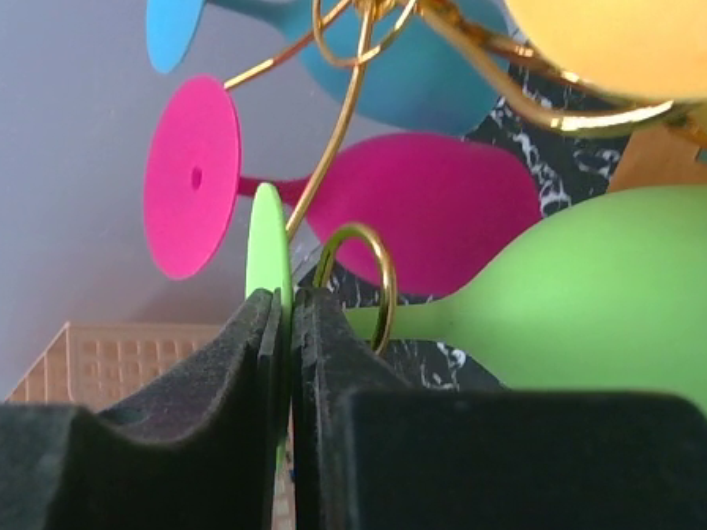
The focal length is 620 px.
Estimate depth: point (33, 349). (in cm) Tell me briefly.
In this image, the depth of point (33, 349) is roughly 78.2 cm.
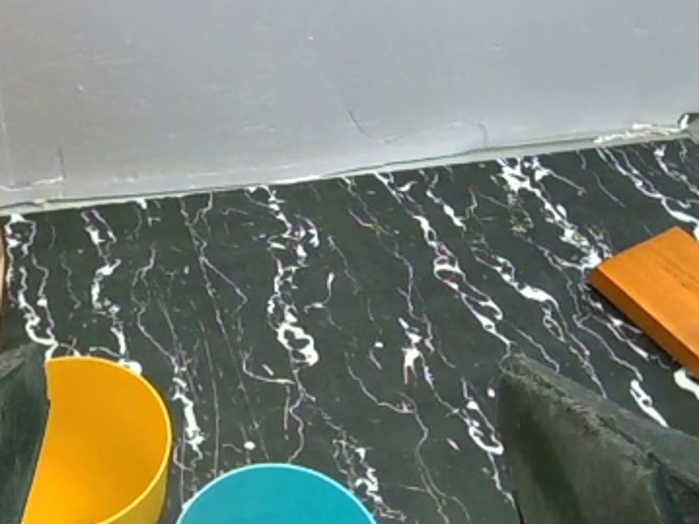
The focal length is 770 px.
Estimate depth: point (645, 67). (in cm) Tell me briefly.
In this image, the depth of point (645, 67) is roughly 84.6 cm.
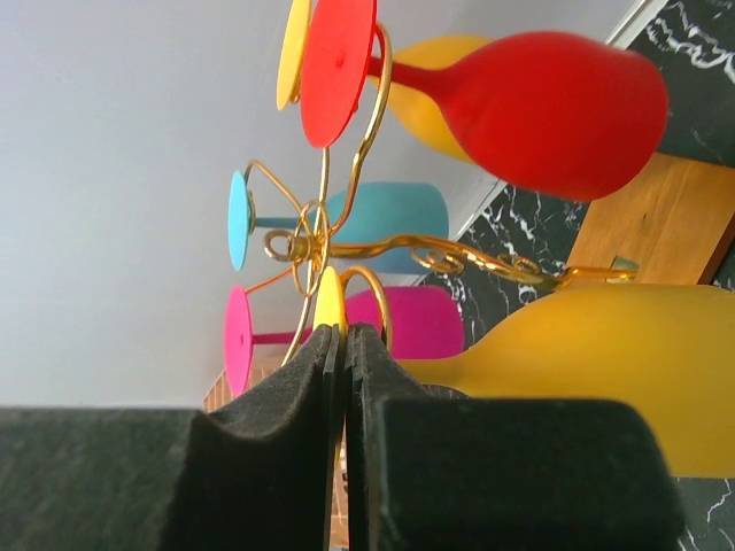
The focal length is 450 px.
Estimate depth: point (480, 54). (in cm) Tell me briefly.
In this image, the depth of point (480, 54) is roughly 20.7 cm.
